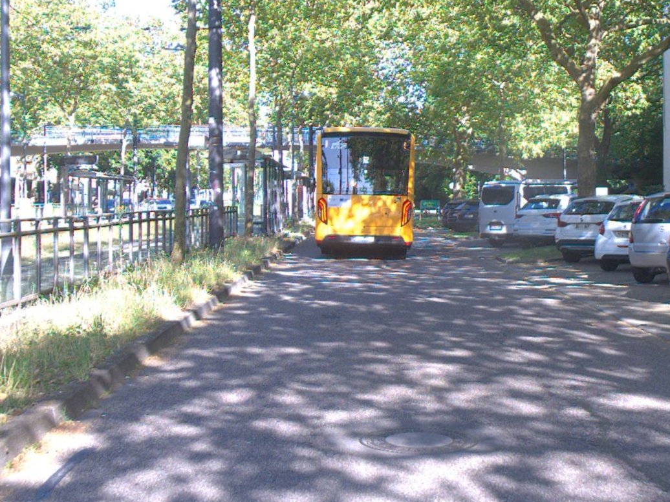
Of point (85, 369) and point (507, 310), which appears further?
point (507, 310)

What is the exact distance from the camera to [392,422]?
7.16 m

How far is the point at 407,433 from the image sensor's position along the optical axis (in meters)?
6.85

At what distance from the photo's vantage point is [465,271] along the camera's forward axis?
21.7 m

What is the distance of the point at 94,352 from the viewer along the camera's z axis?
8.95 m

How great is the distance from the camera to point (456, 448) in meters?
6.42

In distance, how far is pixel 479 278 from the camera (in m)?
19.7

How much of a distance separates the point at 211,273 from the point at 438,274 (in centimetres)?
618

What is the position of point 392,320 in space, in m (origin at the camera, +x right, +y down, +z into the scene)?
(0.71, 0.82, 13.07)

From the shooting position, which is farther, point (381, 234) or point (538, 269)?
point (381, 234)

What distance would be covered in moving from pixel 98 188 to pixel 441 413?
57675 millimetres

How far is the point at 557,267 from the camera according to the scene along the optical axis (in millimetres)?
22549

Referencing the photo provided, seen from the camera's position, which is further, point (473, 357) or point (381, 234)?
point (381, 234)

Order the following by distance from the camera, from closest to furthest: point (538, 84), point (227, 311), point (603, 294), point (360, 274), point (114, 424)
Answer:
1. point (114, 424)
2. point (227, 311)
3. point (603, 294)
4. point (360, 274)
5. point (538, 84)

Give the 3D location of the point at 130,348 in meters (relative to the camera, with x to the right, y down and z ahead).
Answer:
(-1.85, 0.84, 9.59)

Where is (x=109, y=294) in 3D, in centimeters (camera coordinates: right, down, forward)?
(-253, 46, 1188)

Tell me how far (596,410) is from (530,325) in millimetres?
5113

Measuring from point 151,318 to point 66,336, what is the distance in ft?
6.00

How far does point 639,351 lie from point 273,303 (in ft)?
19.4

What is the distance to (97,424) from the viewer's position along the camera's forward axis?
707 centimetres

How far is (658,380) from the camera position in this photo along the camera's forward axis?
8833 millimetres

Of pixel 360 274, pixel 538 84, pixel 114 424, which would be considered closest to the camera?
pixel 114 424

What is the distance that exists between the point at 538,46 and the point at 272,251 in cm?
1298
